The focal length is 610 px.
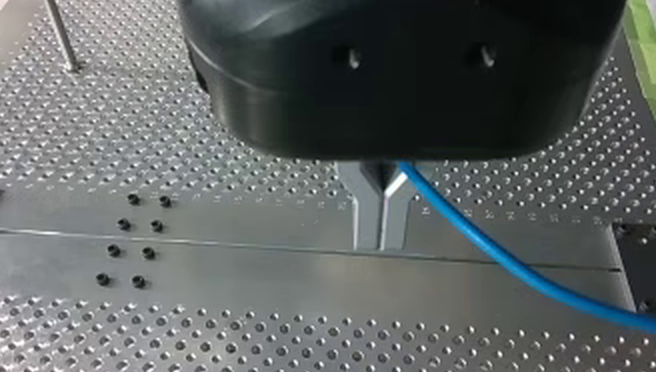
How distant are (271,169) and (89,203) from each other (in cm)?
17.4

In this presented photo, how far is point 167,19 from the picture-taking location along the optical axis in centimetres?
78.2

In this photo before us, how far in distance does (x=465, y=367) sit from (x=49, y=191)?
0.414 m

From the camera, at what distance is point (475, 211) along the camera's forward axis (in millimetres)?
575

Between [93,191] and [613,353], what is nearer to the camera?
[613,353]

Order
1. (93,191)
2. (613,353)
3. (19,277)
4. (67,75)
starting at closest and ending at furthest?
1. (613,353)
2. (19,277)
3. (93,191)
4. (67,75)

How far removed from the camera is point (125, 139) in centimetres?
63.4

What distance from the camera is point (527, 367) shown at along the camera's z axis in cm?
46.8

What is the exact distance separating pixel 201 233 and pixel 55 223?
0.134m

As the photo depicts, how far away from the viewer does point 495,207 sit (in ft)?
1.897

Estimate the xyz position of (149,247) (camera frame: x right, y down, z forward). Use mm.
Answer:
(-158, 54, 538)

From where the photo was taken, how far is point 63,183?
0.593 m

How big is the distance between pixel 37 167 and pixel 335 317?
337mm

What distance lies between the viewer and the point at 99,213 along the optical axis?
56.7 centimetres

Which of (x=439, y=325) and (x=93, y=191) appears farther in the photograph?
(x=93, y=191)

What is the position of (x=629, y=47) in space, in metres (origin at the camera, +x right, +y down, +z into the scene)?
(0.371, -0.171, 0.753)

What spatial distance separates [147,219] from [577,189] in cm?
41.3

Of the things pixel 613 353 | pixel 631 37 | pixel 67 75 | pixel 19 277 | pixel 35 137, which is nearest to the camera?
pixel 613 353

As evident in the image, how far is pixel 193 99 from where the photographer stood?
680mm

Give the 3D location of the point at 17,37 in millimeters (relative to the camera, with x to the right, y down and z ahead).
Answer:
(-378, -181, 752)

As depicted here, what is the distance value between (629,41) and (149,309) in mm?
649

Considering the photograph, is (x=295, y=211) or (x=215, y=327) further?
(x=295, y=211)

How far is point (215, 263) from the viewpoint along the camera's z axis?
532mm
